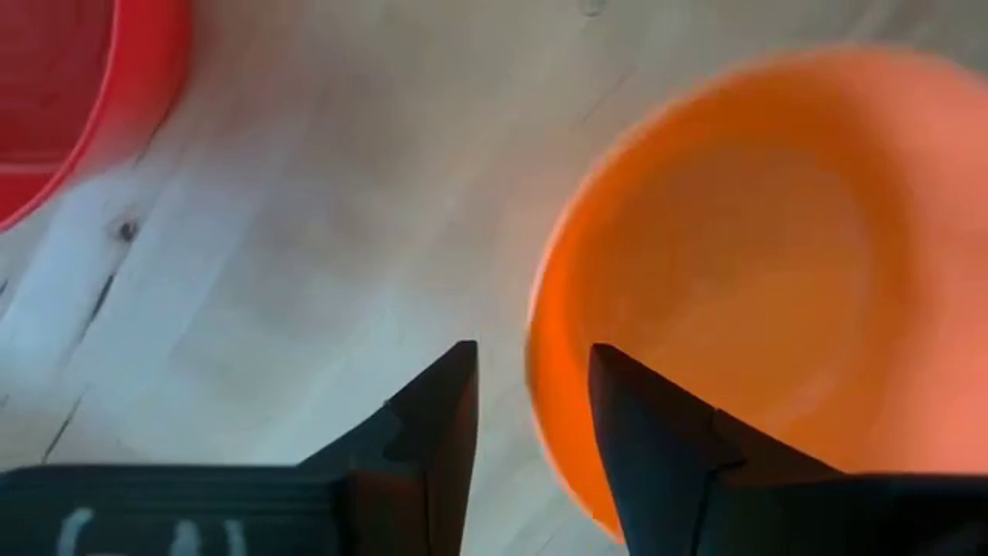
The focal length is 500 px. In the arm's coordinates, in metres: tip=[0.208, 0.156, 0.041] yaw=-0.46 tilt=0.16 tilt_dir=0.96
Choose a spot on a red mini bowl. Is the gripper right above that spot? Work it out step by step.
Red mini bowl: at (62, 93)
Going straight down, the gripper lands at: (530, 325)
Gap right in the picture ≈ -0.122 m
Gap up in the picture ≈ 0.064 m
Picture right, in the arm's axes = (cos(yaw), sin(yaw)) = (cos(-0.46), sin(-0.46)) = (0.896, -0.444)
Picture up, in the arm's axes = (-sin(yaw), cos(yaw)) = (0.444, 0.896)
Move = gap right * picture right + gap up * picture up = -0.122 * (0.896, -0.444) + 0.064 * (0.444, 0.896) = (-0.081, 0.112) m
Goal = tip + move = (0.208, 0.156) + (-0.081, 0.112) = (0.127, 0.268) m
Length of the move = sqrt((-0.081)^2 + 0.112^2) = 0.138 m
Lined up (within 0.02 m)? 0.138 >= 0.02, so no
